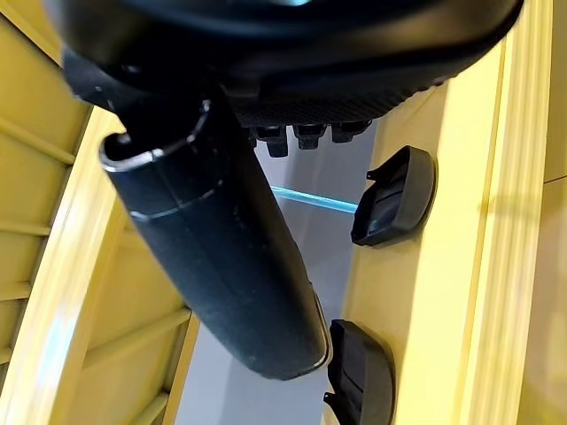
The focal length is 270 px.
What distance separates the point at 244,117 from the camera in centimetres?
7.3

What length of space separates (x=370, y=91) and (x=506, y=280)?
27.2 cm

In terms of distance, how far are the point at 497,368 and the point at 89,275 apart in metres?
0.38

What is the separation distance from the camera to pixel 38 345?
0.24 m

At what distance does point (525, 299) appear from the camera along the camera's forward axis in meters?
0.24

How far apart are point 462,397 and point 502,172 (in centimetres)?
21.7

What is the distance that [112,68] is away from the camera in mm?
51

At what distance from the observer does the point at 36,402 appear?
230 millimetres

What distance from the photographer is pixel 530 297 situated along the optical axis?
23.8 centimetres

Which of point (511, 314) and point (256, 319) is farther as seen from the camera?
point (511, 314)

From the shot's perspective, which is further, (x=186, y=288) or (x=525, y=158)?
(x=525, y=158)

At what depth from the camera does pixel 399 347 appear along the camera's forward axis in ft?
1.18

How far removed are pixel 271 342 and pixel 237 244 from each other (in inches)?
1.41

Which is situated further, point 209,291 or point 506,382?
point 506,382

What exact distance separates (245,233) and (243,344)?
0.122 ft

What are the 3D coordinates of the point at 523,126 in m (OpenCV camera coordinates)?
(0.256, -0.100, 0.281)

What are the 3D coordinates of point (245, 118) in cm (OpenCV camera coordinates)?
(-1.0, -2.8, 7.3)

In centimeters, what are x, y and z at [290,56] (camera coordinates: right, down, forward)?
(0.2, -3.2, 5.2)

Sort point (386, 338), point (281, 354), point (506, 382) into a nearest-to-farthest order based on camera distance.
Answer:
point (281, 354) < point (506, 382) < point (386, 338)

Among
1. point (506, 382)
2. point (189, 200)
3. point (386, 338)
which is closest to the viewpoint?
point (189, 200)

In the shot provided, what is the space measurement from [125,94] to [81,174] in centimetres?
28.2

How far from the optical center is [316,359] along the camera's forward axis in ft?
0.30

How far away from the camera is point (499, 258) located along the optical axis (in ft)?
0.81
